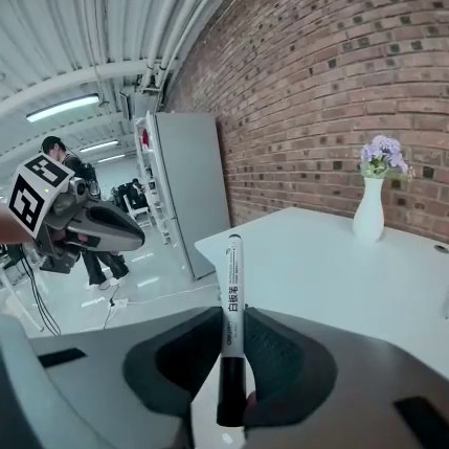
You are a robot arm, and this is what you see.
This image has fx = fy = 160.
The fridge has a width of 59cm.
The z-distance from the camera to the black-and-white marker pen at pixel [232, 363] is 9cm.
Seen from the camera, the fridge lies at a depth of 123cm.
